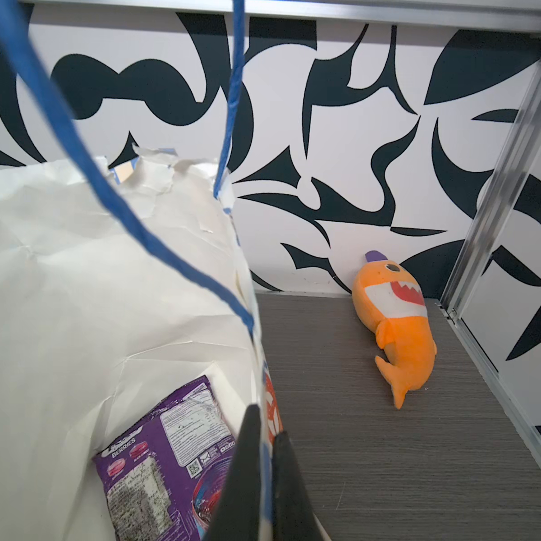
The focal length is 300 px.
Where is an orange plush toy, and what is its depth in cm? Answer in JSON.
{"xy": [386, 291], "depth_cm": 46.2}
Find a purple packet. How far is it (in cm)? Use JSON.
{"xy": [164, 465], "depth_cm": 26.0}
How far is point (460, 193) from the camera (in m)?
0.524
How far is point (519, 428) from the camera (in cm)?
38.1
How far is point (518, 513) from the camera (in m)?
0.306
